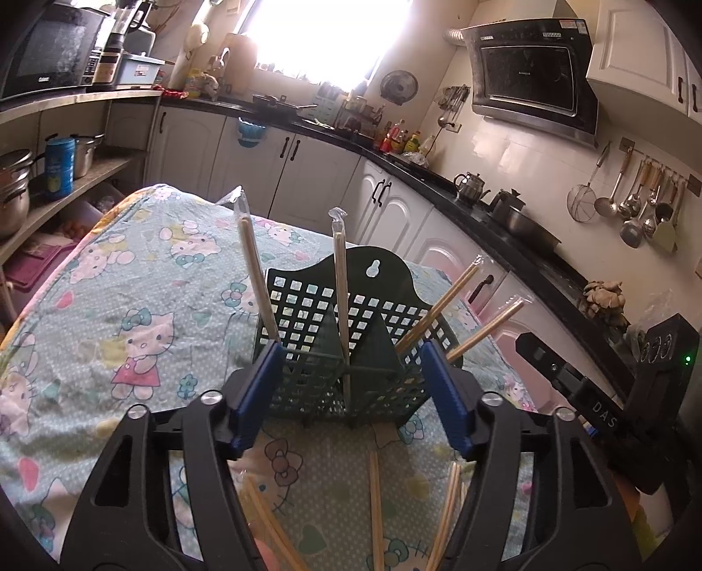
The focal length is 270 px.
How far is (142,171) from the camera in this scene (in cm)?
110.5

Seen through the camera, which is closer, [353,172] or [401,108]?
[353,172]

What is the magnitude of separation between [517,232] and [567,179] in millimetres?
409

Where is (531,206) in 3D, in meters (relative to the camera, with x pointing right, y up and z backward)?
(0.834, 0.339, -1.013)

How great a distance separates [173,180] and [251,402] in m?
1.67

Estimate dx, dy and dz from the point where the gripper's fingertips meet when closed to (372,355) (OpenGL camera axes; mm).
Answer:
(20, -34, -109)

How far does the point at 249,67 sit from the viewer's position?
136.2 centimetres

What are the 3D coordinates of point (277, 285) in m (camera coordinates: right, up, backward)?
(-0.065, -0.005, -0.233)

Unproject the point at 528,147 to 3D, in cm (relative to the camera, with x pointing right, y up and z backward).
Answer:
(90.2, 67.4, -103.5)

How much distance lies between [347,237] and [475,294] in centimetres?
96.5

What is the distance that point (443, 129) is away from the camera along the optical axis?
5.472 ft

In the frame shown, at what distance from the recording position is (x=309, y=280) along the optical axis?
0.741 feet

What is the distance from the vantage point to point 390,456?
0.759 ft

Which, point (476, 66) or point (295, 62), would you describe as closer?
point (476, 66)

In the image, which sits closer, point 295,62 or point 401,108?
point 295,62

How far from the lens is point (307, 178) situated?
1.49 m

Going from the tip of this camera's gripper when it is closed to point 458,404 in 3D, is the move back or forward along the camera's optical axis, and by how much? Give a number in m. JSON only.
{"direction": "back", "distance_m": 0.058}

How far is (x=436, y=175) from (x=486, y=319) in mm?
821

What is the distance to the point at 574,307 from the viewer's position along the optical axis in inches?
14.83

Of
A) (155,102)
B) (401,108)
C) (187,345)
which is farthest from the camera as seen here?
(401,108)

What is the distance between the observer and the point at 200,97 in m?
1.29

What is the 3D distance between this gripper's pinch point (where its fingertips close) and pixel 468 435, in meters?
0.08

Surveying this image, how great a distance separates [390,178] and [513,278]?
0.80m

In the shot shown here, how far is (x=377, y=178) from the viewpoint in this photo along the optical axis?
126.7 cm

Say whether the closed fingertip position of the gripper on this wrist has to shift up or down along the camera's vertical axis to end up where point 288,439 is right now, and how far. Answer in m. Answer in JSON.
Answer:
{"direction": "down", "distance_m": 0.109}

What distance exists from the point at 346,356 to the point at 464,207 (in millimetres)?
909

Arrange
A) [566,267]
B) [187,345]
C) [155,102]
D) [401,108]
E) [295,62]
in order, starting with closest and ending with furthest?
[187,345]
[566,267]
[155,102]
[295,62]
[401,108]
